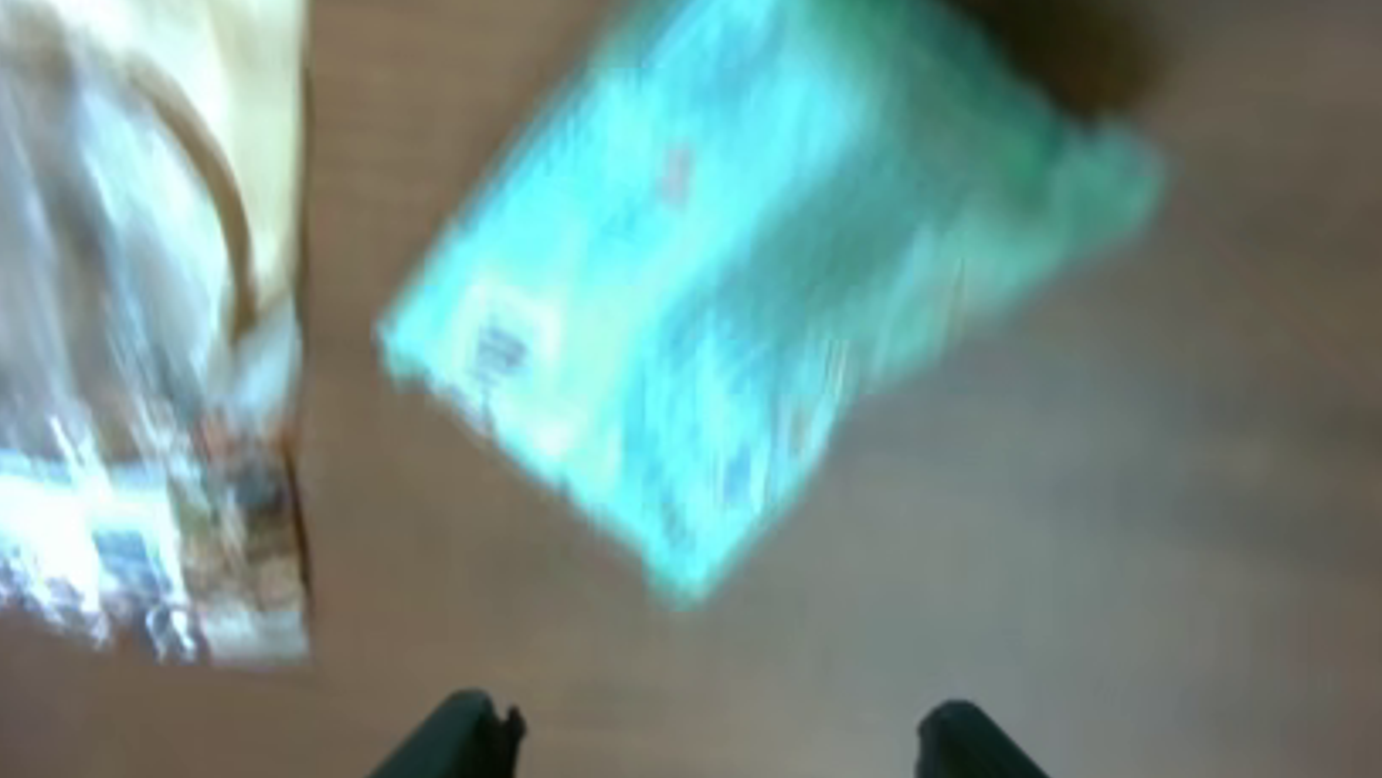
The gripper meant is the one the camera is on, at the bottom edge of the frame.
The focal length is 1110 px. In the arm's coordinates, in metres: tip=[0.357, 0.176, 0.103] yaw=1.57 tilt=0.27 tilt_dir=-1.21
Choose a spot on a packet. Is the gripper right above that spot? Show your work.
Packet: at (792, 185)
Where the gripper would land: (879, 325)
Error right in the image: about -0.013 m
Error up in the image: about 0.020 m
Image right, in the arm's axes = (cos(yaw), sin(yaw)) = (cos(1.57), sin(1.57)) = (0.001, 1.000)
Image up, in the arm's axes = (-sin(yaw), cos(yaw)) = (-1.000, 0.001)
Move = error right * image right + error up * image up = -0.013 * (0.001, 1.000) + 0.020 * (-1.000, 0.001) = (-0.020, -0.013) m
Target = tip + move = (0.357, 0.176) + (-0.020, -0.013) = (0.337, 0.163) m
Distance to move = sqrt((-0.020)^2 + (-0.013)^2) = 0.024 m
Lined up (within 0.02 m)? 0.024 >= 0.02, so no
